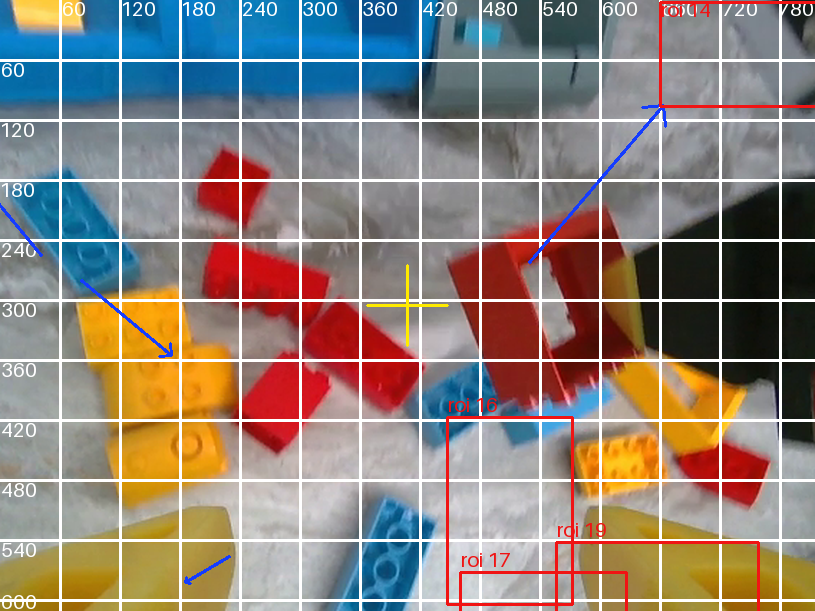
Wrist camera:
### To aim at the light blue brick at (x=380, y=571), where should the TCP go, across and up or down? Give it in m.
Shift it 0.011 m to the left and 0.154 m down.

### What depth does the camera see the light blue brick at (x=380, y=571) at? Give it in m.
Roughly 0.274 m.

